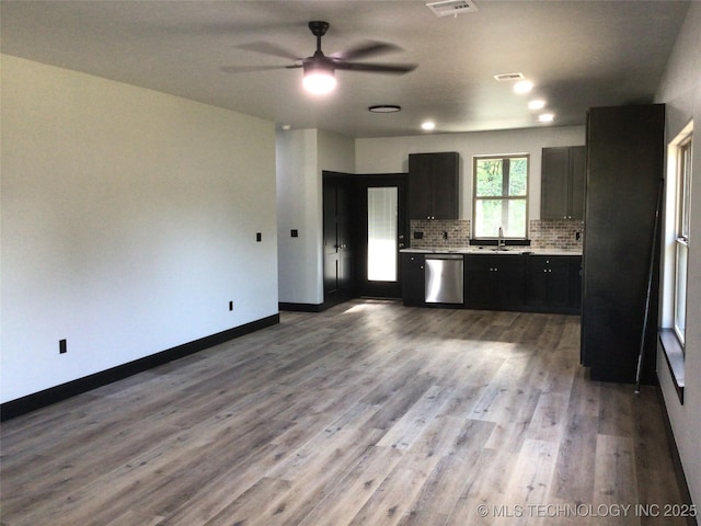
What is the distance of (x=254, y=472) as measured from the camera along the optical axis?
3.34 meters

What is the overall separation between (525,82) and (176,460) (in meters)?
4.15

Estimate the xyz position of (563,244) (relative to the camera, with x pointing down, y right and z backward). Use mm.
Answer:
(-259, 3057, -8570)

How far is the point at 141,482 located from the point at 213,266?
346 centimetres

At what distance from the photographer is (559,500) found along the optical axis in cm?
298

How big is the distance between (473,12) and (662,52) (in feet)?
5.79

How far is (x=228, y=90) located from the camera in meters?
5.53

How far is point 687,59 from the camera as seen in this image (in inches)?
135

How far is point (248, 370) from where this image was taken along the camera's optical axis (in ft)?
18.0

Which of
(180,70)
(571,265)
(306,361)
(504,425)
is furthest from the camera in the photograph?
(571,265)

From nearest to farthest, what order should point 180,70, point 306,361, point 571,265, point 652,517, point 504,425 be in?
1. point 652,517
2. point 504,425
3. point 180,70
4. point 306,361
5. point 571,265

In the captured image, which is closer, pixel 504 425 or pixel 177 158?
pixel 504 425

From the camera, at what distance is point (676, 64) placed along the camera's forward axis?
4.02 meters

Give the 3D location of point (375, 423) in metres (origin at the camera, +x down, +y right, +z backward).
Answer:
(1.10, 0.17, -4.10)

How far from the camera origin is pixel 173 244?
5855 millimetres

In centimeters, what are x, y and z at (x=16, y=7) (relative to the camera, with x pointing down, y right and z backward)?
(-140, -183, -327)

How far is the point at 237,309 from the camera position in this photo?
695 centimetres

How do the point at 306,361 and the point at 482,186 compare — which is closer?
the point at 306,361

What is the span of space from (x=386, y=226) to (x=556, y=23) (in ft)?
19.9

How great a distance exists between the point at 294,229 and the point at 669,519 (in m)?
6.40

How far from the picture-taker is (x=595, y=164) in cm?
485

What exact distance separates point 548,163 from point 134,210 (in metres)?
5.71

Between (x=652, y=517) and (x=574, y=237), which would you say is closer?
(x=652, y=517)
